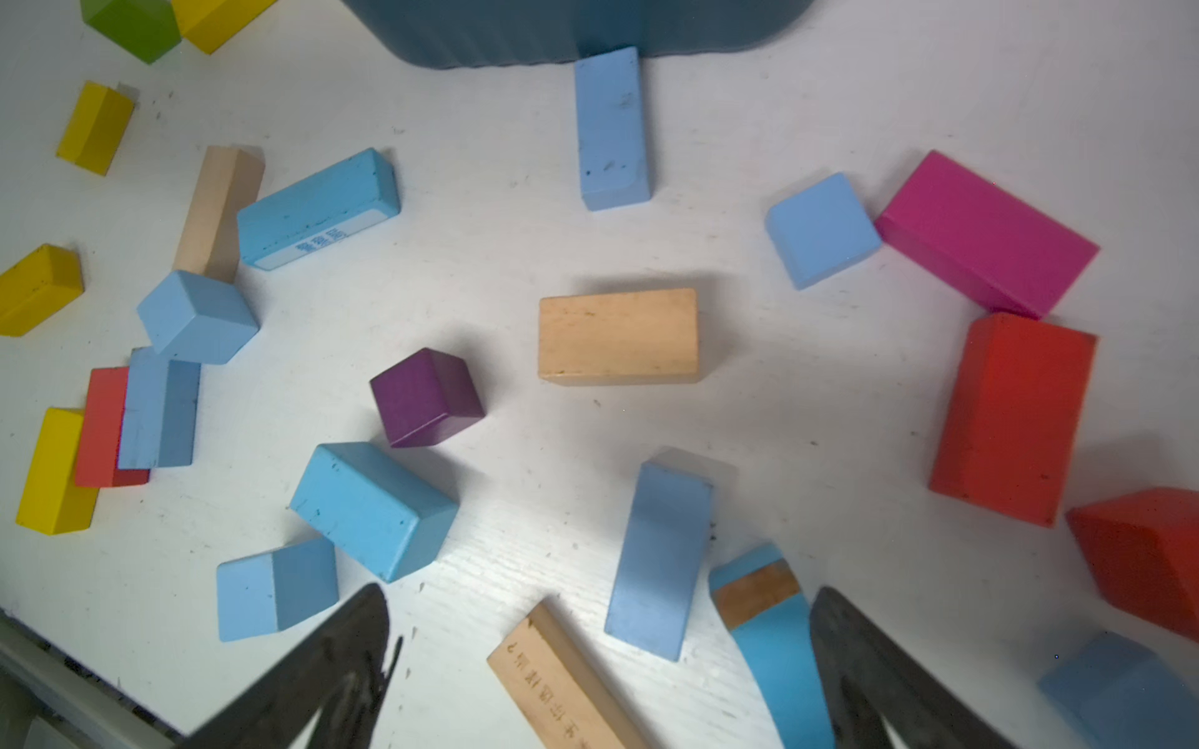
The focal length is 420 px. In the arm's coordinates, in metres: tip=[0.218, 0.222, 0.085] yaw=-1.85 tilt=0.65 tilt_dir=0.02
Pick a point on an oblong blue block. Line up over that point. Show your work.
Oblong blue block: pixel (659, 557)
Spot straight below the gripper: (642, 545)
Offset right in the image: about 0.006 m
Offset up in the image: about -0.003 m
Image right, in the arm's axes = (cos(yaw), sin(yaw)) = (cos(-1.85), sin(-1.85)) = (-0.276, -0.961)
Image up, in the arm's axes = (-sin(yaw), cos(yaw)) = (0.961, -0.276)
Move = offset right * image right + offset up * image up = 0.006 * (-0.276, -0.961) + (-0.003) * (0.961, -0.276) = (-0.005, -0.005) m
New position = tip + move = (0.218, 0.222) + (-0.005, -0.005) = (0.213, 0.217) m
Length of the move = sqrt((-0.005)^2 + (-0.005)^2) = 0.007 m
Lined up before the move (within 0.02 m)? 0.007 < 0.02, so yes
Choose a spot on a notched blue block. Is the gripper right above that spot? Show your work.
Notched blue block: pixel (769, 635)
Spot straight below the gripper: (642, 545)
Offset right in the image: about 0.044 m
Offset up in the image: about -0.025 m
Image right, in the arm's axes = (cos(yaw), sin(yaw)) = (cos(-1.85), sin(-1.85)) = (-0.276, -0.961)
Image up, in the arm's axes = (-sin(yaw), cos(yaw)) = (0.961, -0.276)
Move = offset right * image right + offset up * image up = 0.044 * (-0.276, -0.961) + (-0.025) * (0.961, -0.276) = (-0.036, -0.035) m
New position = tip + move = (0.218, 0.222) + (-0.036, -0.035) = (0.182, 0.187) m
Length of the move = sqrt((-0.036)^2 + (-0.035)^2) = 0.050 m
Lined up (within 0.02 m)? 0.050 >= 0.02, so no
